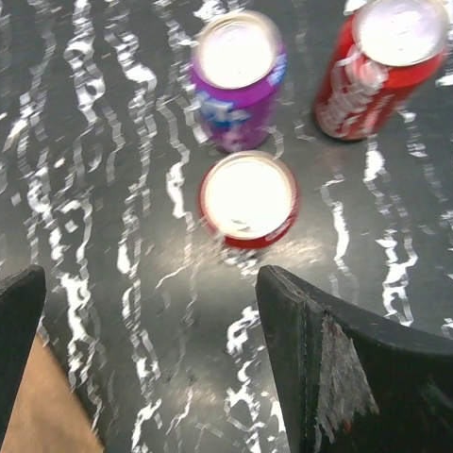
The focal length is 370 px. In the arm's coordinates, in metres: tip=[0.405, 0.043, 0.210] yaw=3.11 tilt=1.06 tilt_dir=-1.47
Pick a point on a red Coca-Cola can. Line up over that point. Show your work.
Red Coca-Cola can: at (392, 44)
Spot straight below the gripper: (203, 282)
Offset right in the picture ≈ 0.131 m
Offset up in the picture ≈ 0.140 m
Picture right, in the arm's axes = (cos(yaw), sin(yaw)) = (cos(3.11), sin(3.11)) = (-1.000, 0.032)
Picture up, in the arm's axes = (-sin(yaw), cos(yaw)) = (-0.032, -1.000)
Move = offset right × picture right + offset up × picture up = 0.131 × (-1.000, 0.032) + 0.140 × (-0.032, -1.000) = (-0.135, -0.136) m
New position = tip + move = (0.405, 0.043) + (-0.135, -0.136) = (0.270, -0.093) m
Distance to move = √((-0.135)² + (-0.136)²) = 0.192 m
Already lined up (within 0.02 m)? 0.192 ≥ 0.02, so no
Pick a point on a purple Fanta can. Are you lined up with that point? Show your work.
Purple Fanta can: at (239, 58)
Spot straight below the gripper: (203, 282)
Offset right in the picture ≈ 0.039 m
Offset up in the picture ≈ 0.141 m
Picture right, in the arm's axes = (cos(yaw), sin(yaw)) = (cos(3.11), sin(3.11)) = (-1.000, 0.032)
Picture up, in the arm's axes = (-sin(yaw), cos(yaw)) = (-0.032, -1.000)
Move = offset right × picture right + offset up × picture up = 0.039 × (-1.000, 0.032) + 0.141 × (-0.032, -1.000) = (-0.044, -0.140) m
New position = tip + move = (0.405, 0.043) + (-0.044, -0.140) = (0.361, -0.097) m
Distance to move = √((-0.044)² + (-0.140)²) = 0.147 m
Lined up (within 0.02 m)? 0.147 ≥ 0.02, so no
